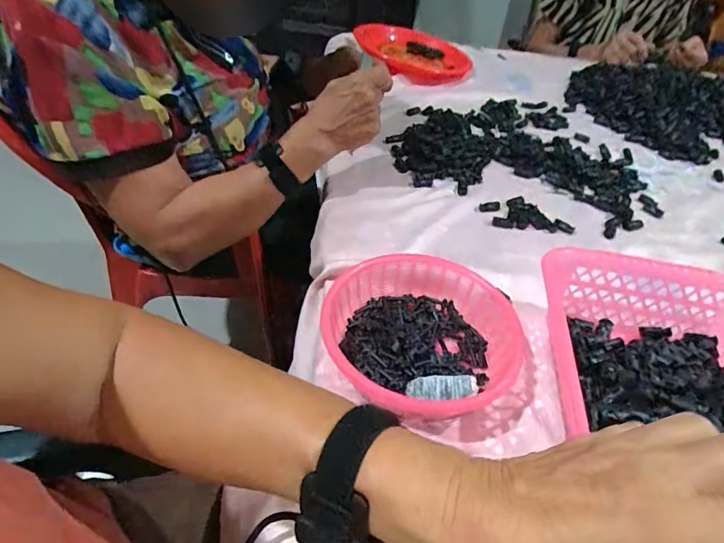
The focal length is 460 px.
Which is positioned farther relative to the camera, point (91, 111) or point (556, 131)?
point (556, 131)

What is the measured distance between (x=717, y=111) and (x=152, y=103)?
1.01m

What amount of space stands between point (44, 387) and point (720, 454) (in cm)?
31.2

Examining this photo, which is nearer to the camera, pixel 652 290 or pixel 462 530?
pixel 462 530

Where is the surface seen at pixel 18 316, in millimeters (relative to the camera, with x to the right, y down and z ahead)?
(-170, 22, 228)

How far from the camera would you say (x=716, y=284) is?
17.22 inches

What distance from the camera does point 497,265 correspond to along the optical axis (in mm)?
522

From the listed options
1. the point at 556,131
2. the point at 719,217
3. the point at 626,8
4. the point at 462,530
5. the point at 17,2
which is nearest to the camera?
the point at 462,530

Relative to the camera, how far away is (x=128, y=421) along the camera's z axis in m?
0.25

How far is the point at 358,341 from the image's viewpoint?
0.42m

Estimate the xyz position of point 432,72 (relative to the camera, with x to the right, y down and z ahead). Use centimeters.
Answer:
(14.6, -41.5, 95.3)

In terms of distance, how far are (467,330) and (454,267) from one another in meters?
0.06

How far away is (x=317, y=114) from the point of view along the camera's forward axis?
22.40 inches

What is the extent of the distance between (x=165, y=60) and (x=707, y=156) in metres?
0.86

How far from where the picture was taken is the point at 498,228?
58.5 cm

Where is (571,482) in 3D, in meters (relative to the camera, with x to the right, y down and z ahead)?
(0.088, 0.088, 0.192)

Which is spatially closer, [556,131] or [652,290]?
[652,290]

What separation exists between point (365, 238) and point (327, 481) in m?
0.38

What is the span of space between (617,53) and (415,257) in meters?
0.95

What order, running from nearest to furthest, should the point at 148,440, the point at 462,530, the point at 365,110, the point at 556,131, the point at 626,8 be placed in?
1. the point at 462,530
2. the point at 148,440
3. the point at 365,110
4. the point at 556,131
5. the point at 626,8

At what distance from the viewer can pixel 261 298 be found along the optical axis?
0.75 meters

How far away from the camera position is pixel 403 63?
0.95 metres

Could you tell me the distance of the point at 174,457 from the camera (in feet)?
0.82
